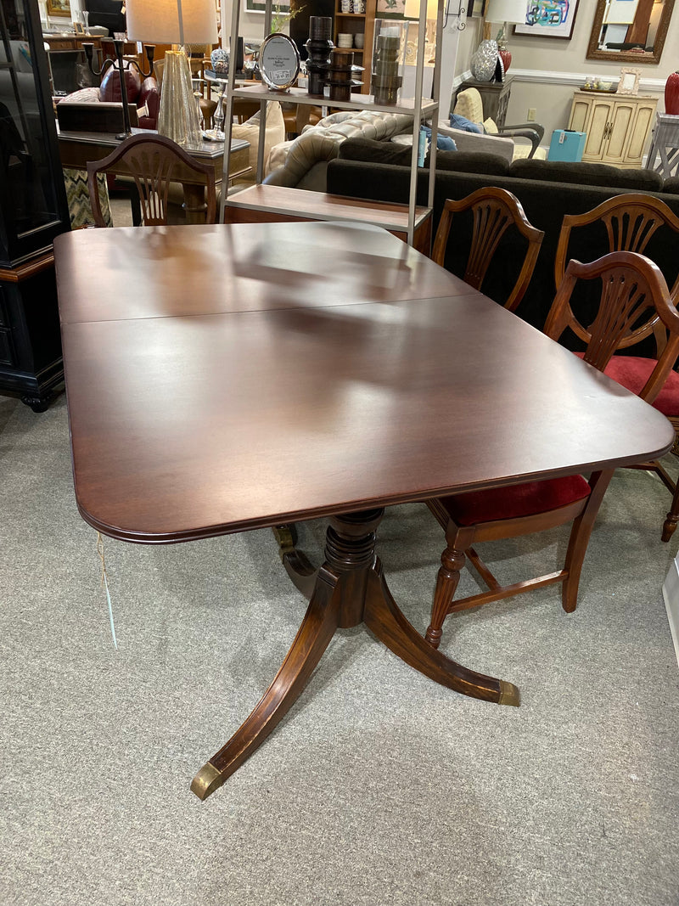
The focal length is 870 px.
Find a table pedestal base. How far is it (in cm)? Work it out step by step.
Position in the image: (327, 614)
Edge pixels: (191, 785), (390, 593)
Size in pixels = sqrt((390 - 191)^2 + (785 - 593)^2) = 277 px
Real size: about 64.4 cm
Distance from the camera = focal length * real size / size in pixels = 870 * 64.4 / 277 = 202.3 cm
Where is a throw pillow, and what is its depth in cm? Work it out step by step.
Position in the image: (269, 134)
Edge pixels: (248, 177), (276, 100)
Size in pixels = sqrt((276 - 248)^2 + (177 - 100)^2) = 82 px
Real size: about 46.1 cm
Distance from the camera = focal length * real size / size in pixels = 870 * 46.1 / 82 = 489.1 cm
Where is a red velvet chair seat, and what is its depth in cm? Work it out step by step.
Position in the image: (515, 500)
Edge pixels: (448, 511), (587, 487)
Size in pixels = sqrt((587 - 448)^2 + (511 - 487)^2) = 141 px
Real size: about 33.9 cm
Distance from the camera = focal length * real size / size in pixels = 870 * 33.9 / 141 = 209.2 cm
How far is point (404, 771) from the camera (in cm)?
200.9
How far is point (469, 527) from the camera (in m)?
2.048
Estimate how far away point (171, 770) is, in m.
1.979
